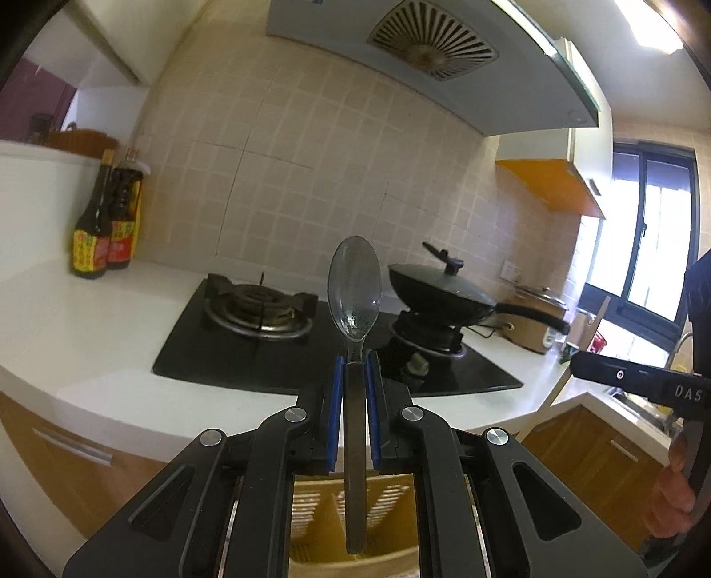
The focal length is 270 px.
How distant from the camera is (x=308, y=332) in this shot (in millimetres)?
515

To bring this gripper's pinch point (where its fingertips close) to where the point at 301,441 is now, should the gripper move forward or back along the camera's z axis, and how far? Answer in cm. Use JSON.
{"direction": "back", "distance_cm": 5.9}

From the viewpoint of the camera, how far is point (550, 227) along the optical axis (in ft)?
3.741

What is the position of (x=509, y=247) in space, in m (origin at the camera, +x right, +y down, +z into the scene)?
(0.696, -0.212, 1.082)

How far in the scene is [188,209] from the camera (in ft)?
2.044

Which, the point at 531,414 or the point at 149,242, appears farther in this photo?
the point at 149,242

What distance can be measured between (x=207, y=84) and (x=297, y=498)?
2.990 feet

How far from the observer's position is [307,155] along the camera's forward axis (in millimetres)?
696

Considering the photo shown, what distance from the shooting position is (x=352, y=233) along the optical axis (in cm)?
81.7

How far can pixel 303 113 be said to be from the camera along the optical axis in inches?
25.52

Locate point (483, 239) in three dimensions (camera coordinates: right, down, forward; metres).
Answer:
(0.520, -0.225, 1.010)

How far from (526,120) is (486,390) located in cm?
83.4

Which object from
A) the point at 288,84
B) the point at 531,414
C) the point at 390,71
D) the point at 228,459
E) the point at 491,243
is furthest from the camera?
the point at 491,243

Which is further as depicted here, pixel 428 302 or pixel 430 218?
pixel 430 218

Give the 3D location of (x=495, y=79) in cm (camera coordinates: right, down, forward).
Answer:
(40.1, -61.4, 51.9)

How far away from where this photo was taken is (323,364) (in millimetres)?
414

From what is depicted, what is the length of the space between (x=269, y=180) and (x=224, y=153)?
15.5 cm

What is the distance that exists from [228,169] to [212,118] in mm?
168

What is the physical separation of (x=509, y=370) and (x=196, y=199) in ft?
3.187

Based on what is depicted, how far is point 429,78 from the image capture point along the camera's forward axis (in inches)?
25.72

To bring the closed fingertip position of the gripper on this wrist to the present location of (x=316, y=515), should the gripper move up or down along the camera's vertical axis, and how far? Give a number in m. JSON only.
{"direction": "down", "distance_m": 0.150}

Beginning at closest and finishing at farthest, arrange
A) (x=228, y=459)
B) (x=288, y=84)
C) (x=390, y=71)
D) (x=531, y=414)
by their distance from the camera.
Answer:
1. (x=228, y=459)
2. (x=531, y=414)
3. (x=288, y=84)
4. (x=390, y=71)

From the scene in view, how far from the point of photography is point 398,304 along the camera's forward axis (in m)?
0.916

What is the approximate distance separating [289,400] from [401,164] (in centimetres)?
77.0

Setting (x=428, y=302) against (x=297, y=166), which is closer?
(x=428, y=302)

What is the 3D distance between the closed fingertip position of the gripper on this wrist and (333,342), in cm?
37.9

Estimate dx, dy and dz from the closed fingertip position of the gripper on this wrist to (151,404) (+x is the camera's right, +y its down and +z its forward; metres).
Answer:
(-0.208, 0.077, 0.074)
